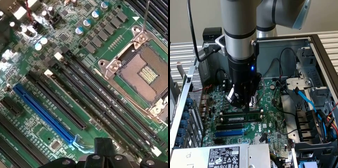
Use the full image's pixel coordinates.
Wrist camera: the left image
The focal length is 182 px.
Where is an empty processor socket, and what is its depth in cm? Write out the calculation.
Location: (149, 74)
Edge pixels: (131, 87), (160, 58)
Size in pixels = √((160 - 131)² + (87 - 58)²) = 41 px
True size ≈ 4.9 cm
Depth = focal length · true size / size in pixels = 182 · 4.9 / 41 = 21.8 cm
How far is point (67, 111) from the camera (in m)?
0.206
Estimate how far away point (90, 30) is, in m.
0.215
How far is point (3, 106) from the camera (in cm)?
21.4
